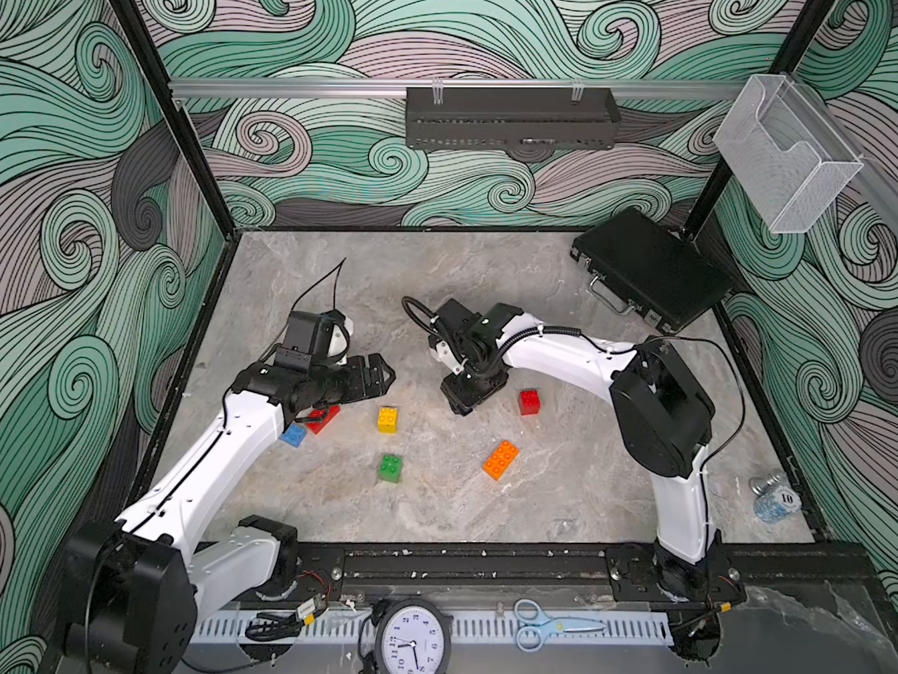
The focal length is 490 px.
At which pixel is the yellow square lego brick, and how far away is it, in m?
(388, 418), 0.880 m
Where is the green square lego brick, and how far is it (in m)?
(390, 466), 0.822 m
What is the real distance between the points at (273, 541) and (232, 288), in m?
0.64
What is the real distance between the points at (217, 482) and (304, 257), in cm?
77.2
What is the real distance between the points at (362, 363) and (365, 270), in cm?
45.2
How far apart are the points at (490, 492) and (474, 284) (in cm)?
45.6
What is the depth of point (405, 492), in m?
0.83
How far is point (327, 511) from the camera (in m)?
0.82
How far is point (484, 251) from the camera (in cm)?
119.9
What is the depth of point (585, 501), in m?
0.82
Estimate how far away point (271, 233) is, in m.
1.24
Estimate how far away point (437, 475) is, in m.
0.85
